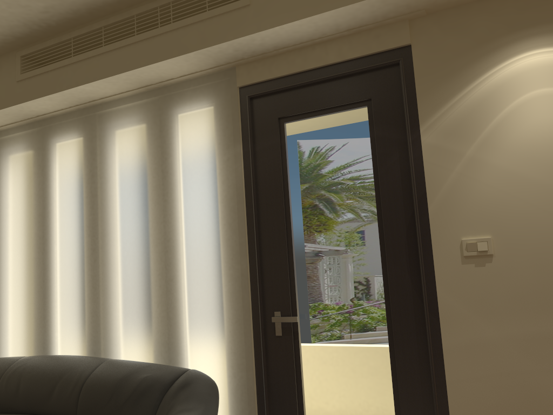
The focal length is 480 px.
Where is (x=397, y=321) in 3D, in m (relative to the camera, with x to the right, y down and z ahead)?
(0.60, 0.56, 2.38)

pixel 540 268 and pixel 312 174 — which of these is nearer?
pixel 540 268

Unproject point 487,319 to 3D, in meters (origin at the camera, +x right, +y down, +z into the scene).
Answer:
(0.96, 0.51, 2.18)

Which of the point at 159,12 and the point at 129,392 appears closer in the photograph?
the point at 129,392

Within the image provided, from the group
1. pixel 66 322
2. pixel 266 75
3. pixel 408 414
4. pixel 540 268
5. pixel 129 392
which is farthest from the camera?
pixel 66 322

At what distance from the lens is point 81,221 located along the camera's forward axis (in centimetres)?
331

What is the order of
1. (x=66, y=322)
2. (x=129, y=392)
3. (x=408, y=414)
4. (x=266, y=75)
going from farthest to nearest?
(x=66, y=322)
(x=266, y=75)
(x=129, y=392)
(x=408, y=414)

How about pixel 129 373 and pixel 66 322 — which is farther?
pixel 66 322

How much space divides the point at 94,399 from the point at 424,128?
2.24 m

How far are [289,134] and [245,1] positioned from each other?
2.43 feet

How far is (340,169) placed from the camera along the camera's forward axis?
102 inches

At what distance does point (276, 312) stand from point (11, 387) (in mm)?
1695

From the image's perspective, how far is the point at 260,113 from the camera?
2.81 metres

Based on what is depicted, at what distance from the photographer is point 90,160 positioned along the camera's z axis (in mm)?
3321

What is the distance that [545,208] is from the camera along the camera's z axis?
2.12 metres

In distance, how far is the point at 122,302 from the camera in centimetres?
309

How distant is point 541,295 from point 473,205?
48 centimetres

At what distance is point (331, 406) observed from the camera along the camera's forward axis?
99.1 inches

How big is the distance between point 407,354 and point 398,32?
5.31ft

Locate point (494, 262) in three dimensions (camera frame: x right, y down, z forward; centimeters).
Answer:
(99, 25, 219)

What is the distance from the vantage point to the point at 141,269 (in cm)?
305

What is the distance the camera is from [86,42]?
3020 millimetres

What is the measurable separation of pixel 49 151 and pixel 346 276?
93.6 inches
